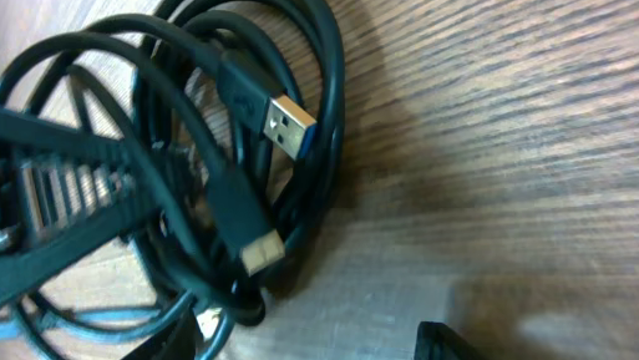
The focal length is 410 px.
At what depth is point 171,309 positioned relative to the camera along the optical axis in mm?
142

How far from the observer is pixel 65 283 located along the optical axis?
325mm

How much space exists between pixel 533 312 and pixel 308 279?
6.8cm

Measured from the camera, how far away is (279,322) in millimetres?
144

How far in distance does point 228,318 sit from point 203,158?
0.184 feet

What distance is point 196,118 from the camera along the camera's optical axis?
12.3 centimetres

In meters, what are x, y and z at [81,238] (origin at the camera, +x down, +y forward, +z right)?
(0.019, 0.126, -0.076)

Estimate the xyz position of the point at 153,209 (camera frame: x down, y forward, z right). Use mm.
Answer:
(11, 141, -59)

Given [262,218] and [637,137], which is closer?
[637,137]

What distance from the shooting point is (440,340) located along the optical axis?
0.083 metres

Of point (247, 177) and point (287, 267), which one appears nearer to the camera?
point (247, 177)

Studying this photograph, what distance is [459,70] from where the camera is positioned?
9.7 centimetres

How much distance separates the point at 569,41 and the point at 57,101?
349mm

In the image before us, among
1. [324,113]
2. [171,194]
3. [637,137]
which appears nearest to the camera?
[637,137]

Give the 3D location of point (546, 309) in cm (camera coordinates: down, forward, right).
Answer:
(2.8, 8.6, 4.8)

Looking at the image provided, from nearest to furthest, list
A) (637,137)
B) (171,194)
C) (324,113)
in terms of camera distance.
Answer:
(637,137), (324,113), (171,194)

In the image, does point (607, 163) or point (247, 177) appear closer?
point (607, 163)

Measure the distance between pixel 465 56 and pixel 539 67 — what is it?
0.017 m

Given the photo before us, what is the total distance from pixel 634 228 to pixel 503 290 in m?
0.028

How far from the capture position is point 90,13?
0.871 ft

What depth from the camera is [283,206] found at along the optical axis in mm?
123

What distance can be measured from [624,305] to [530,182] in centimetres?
2.9

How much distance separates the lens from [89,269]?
28.3 centimetres
